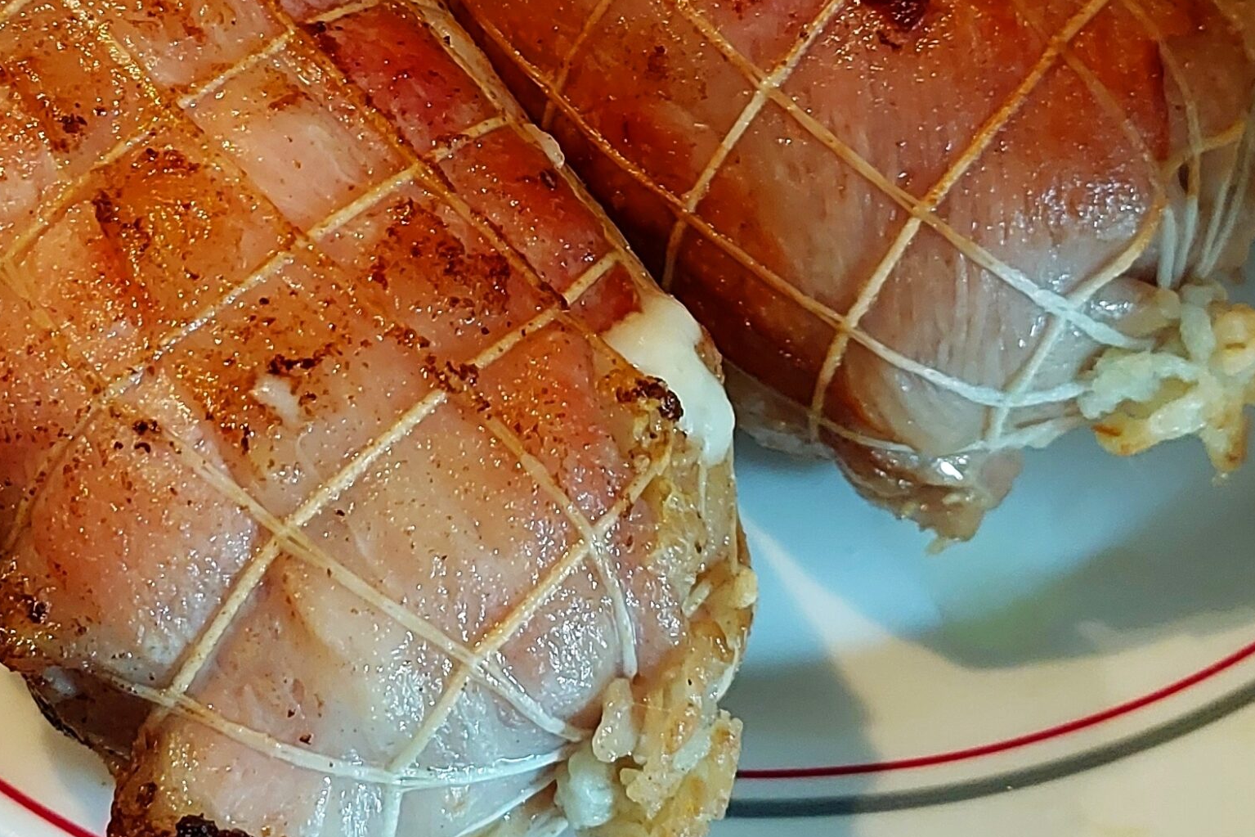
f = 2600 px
For this image, determine the depth of the melted cheese seen at 679,370. Give it in cm. No need to be exact. Use a full sentence.
Looking through the camera, the melted cheese seen at 679,370 is about 25 cm away.
What's nearer the camera in this picture, pixel 87,407 or pixel 1180,590? Use a full sentence.
Between pixel 87,407 and pixel 1180,590, the one that comes first in depth is pixel 87,407.
How much distance separates the camera from pixel 901,100? Give it in cm. No need to be exact. Use a full sentence.
Seen from the camera, pixel 901,100 lies at a depth of 26 cm.
